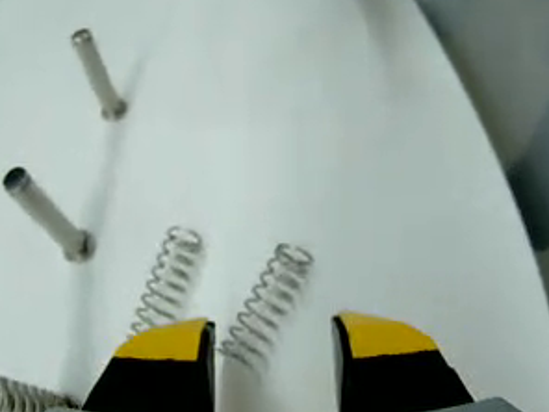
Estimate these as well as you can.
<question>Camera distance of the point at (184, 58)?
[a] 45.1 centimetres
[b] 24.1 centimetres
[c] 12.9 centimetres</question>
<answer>[b]</answer>
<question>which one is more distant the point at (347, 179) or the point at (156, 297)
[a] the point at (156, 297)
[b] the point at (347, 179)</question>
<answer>[b]</answer>
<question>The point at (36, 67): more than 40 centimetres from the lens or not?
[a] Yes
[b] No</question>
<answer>[b]</answer>
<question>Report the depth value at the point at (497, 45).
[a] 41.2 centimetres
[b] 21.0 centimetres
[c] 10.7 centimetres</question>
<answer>[b]</answer>
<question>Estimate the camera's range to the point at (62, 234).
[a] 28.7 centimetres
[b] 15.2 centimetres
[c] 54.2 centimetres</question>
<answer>[b]</answer>
